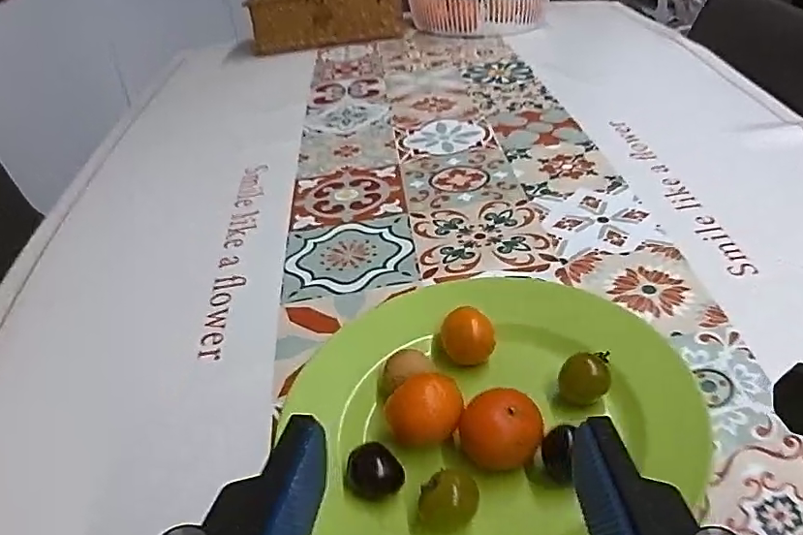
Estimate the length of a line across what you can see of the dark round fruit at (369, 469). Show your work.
Actual size ≈ 2.7 cm
Endpoints: (351, 451), (393, 493)
Size in pixels = √((393 − 351)² + (493 − 451)²) = 59 px
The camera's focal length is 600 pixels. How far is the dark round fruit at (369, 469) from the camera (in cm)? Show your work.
Distance from the camera = focal length × actual size ÷ size in pixels = 600 × 2.7 ÷ 59 = 27.5 cm
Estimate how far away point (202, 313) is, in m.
0.40
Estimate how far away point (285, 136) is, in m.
0.63
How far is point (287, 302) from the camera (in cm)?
40.2
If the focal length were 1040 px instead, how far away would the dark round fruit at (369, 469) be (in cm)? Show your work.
Distance from the camera = focal length × actual size ÷ size in pixels = 1040 × 2.7 ÷ 59 = 47.6 cm
